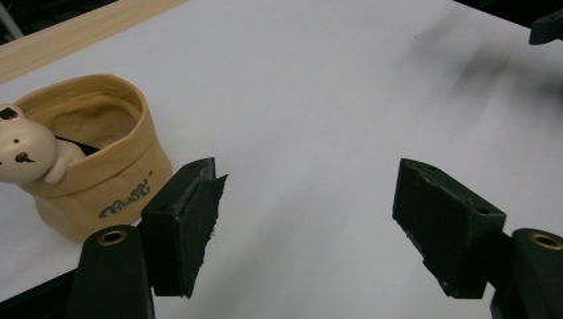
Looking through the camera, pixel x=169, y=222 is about 6.8 cm away.
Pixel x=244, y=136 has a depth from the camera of 26.2 cm.
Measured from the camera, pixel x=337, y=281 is 19.7 cm away.
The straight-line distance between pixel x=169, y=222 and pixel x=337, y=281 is 16.0 cm.
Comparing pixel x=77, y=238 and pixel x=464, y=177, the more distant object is pixel x=464, y=177.
